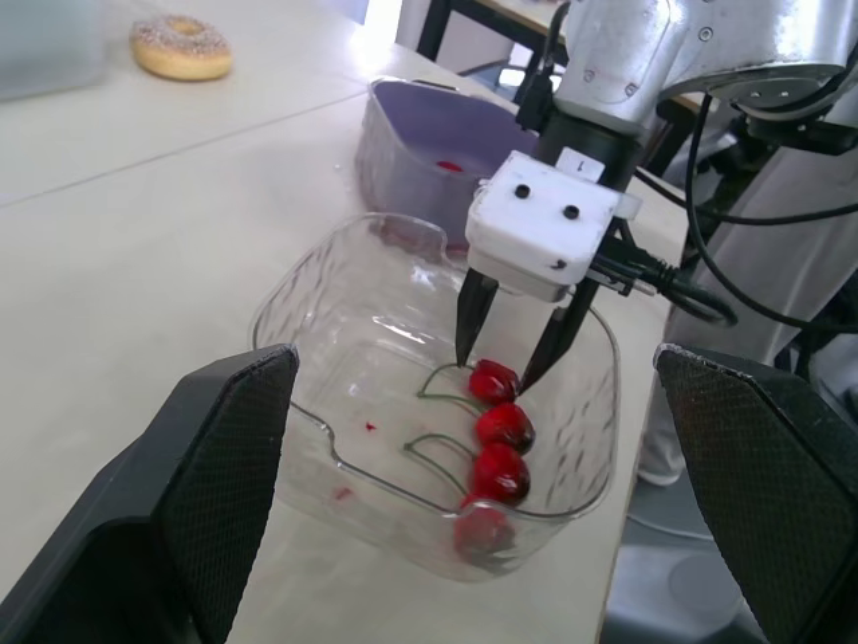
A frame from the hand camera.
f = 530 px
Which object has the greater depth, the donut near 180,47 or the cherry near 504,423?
The donut is more distant.

